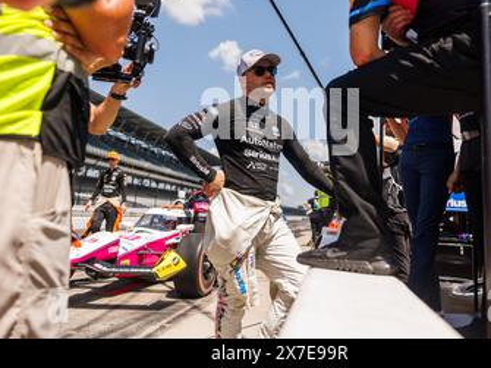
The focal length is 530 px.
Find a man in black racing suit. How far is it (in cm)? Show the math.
Location: (251, 188)
Opposite edges: (242, 56), (260, 335)
Apparent size = √((260 − 242)² + (335 − 56)²) = 280 px
Physical size ≈ 140.8 cm
Depth = focal length × physical size / apparent size = 530 × 140.8 / 280 = 266.5 cm
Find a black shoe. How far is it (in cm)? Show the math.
Location: (349, 260)
Opposite edges: (298, 255), (396, 269)
Apparent size = √((396 − 298)² + (269 − 255)²) = 99 px
Physical size ≈ 26.7 cm
Depth = focal length × physical size / apparent size = 530 × 26.7 / 99 = 142.9 cm
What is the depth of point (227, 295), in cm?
243.8
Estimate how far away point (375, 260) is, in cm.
142.0
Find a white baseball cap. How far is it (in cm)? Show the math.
Location: (255, 60)
Opposite edges: (236, 68), (279, 56)
Apparent size = √((279 − 236)² + (68 − 56)²) = 45 px
Physical size ≈ 23.8 cm
Depth = focal length × physical size / apparent size = 530 × 23.8 / 45 = 280.3 cm
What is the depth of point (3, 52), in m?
1.119
